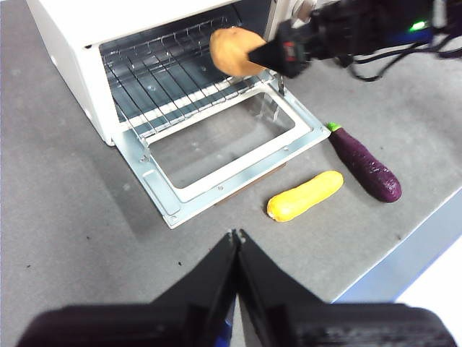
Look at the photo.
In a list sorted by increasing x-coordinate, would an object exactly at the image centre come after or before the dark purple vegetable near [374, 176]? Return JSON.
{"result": "before"}
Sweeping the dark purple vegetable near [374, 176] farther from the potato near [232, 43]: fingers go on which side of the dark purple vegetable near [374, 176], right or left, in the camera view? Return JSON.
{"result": "left"}
